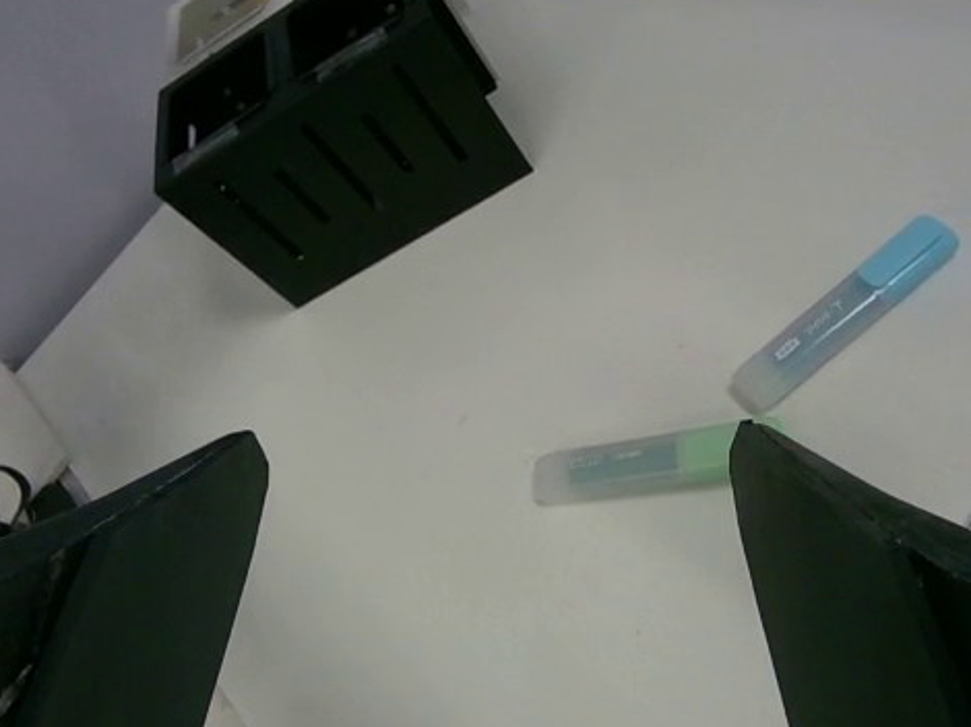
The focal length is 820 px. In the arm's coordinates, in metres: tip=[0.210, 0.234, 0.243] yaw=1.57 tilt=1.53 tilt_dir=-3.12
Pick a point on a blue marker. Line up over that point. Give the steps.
Blue marker: pixel (926, 242)
Where the gripper would land: (768, 709)
Offset right in the image ≈ 0.108 m
Offset up in the image ≈ 0.174 m
Image right, in the arm's axes = (cos(yaw), sin(yaw)) = (cos(1.57), sin(1.57)) = (0.001, 1.000)
Image up, in the arm's axes = (-sin(yaw), cos(yaw)) = (-1.000, 0.001)
Move = offset right · image right + offset up · image up = 0.108 · (0.001, 1.000) + 0.174 · (-1.000, 0.001) = (-0.174, 0.108) m
Target = tip + move = (0.210, 0.234) + (-0.174, 0.108) = (0.036, 0.342) m
Length of the move = √((-0.174)² + 0.108²) = 0.205 m
Already lined up (within 0.02 m)? 0.205 ≥ 0.02, so no
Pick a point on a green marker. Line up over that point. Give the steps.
Green marker: pixel (682, 459)
Where the gripper would land: (768, 709)
Offset right in the image ≈ -0.015 m
Offset up in the image ≈ 0.101 m
Image right, in the arm's axes = (cos(yaw), sin(yaw)) = (cos(1.57), sin(1.57)) = (0.001, 1.000)
Image up, in the arm's axes = (-sin(yaw), cos(yaw)) = (-1.000, 0.001)
Move = offset right · image right + offset up · image up = -0.015 · (0.001, 1.000) + 0.101 · (-1.000, 0.001) = (-0.101, -0.015) m
Target = tip + move = (0.210, 0.234) + (-0.101, -0.015) = (0.109, 0.219) m
Length of the move = √((-0.101)² + (-0.015)²) = 0.102 m
Already lined up (within 0.02 m)? 0.102 ≥ 0.02, so no
